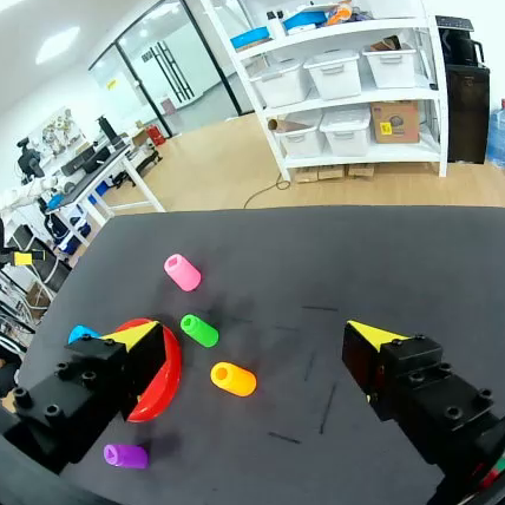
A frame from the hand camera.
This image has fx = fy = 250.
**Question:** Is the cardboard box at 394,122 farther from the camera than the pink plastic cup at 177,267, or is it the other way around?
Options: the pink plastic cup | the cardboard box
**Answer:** the cardboard box

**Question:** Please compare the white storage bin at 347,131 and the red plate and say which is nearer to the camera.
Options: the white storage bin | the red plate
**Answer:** the red plate

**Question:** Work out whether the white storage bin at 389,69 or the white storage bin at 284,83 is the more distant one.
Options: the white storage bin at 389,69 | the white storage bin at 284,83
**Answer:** the white storage bin at 284,83

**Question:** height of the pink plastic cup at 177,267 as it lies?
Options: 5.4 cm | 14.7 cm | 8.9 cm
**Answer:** 5.4 cm

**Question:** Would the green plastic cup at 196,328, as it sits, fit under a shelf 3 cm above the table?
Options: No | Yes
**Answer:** No

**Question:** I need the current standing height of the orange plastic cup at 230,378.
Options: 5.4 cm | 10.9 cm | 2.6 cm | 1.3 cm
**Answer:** 5.4 cm

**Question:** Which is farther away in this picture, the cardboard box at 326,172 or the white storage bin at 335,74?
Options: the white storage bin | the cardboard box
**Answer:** the cardboard box

